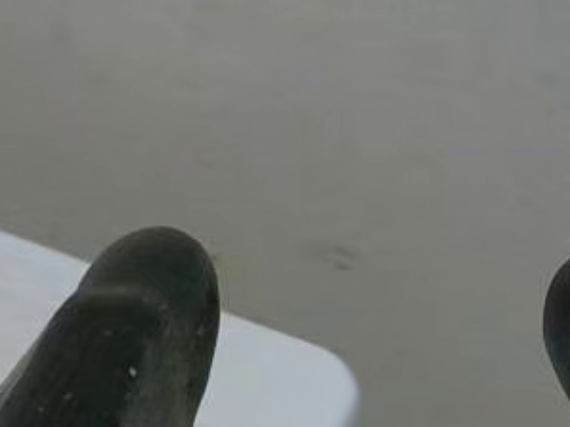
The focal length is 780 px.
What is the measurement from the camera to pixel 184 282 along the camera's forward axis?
9.0 centimetres

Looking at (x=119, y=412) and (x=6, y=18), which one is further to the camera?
(x=6, y=18)

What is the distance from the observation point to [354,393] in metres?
0.273

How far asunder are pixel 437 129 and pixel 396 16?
0.055 metres

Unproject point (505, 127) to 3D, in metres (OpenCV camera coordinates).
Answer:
(0.099, -0.038, 0.343)

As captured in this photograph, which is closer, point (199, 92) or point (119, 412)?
point (119, 412)

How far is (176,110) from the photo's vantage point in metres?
0.412

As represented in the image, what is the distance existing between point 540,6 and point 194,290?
26.7 cm

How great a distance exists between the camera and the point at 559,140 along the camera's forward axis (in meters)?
0.335

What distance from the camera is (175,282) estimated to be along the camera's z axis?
0.088 m

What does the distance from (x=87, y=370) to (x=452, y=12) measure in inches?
11.63

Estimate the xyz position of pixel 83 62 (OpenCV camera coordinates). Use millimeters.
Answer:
(-108, -81, 423)

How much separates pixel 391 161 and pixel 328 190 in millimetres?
39

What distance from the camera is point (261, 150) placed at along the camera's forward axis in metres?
0.401

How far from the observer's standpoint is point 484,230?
14.52 inches

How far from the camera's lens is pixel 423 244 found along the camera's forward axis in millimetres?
386

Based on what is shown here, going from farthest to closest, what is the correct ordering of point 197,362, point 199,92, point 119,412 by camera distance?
point 199,92 > point 197,362 > point 119,412

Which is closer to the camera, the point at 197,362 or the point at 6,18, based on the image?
the point at 197,362

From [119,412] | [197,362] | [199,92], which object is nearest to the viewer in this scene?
[119,412]

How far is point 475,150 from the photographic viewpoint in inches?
13.91

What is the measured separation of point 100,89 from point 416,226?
185 millimetres

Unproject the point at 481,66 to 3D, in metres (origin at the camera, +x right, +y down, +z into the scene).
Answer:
(0.086, -0.064, 0.335)

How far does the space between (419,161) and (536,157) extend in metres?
0.054
